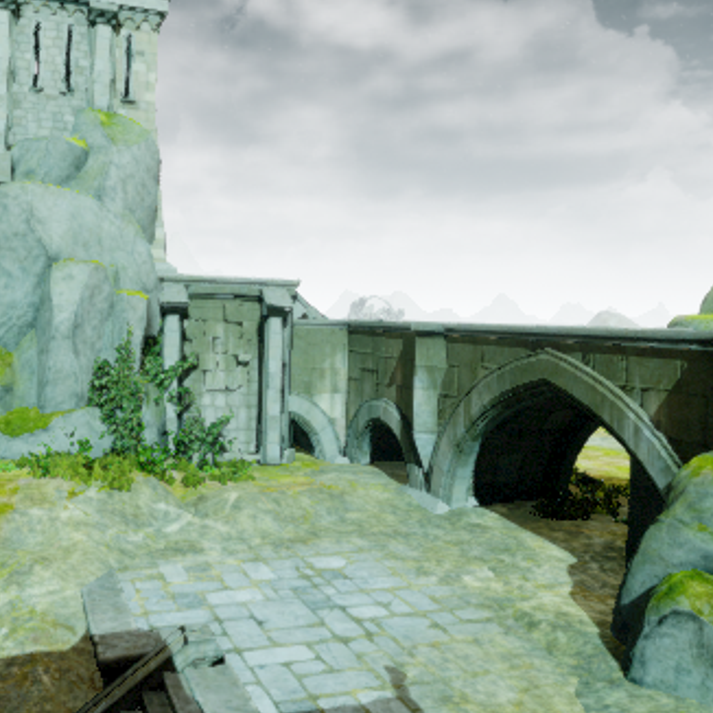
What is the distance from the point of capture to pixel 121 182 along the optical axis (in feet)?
65.5

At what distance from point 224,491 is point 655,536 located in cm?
1027

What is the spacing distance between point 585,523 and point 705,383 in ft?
22.6

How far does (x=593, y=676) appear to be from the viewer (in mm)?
11167

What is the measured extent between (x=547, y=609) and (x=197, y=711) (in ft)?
22.3

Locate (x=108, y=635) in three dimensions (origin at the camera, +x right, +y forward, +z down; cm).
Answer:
(-391, 1078, 431)

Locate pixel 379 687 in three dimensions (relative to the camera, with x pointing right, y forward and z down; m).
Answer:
(0.20, 10.25, 4.49)

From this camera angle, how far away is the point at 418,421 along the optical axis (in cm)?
2032

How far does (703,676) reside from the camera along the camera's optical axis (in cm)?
1039

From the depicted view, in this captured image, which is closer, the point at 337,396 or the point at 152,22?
the point at 152,22

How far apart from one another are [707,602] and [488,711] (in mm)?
3224

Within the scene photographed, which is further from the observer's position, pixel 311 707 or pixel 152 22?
pixel 152 22

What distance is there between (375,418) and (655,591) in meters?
12.5

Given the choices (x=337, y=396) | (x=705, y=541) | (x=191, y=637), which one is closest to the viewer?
(x=191, y=637)

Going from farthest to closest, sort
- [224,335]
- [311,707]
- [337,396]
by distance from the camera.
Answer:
[337,396], [224,335], [311,707]

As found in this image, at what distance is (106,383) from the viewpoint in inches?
746

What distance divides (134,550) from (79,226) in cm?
956

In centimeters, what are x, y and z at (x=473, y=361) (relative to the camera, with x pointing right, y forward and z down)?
(281, 1877, 6)

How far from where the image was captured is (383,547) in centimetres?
1634

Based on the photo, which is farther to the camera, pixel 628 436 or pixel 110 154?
pixel 110 154

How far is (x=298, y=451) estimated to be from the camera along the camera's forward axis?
26.0 metres

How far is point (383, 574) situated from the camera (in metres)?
14.7

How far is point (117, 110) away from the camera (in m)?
21.0
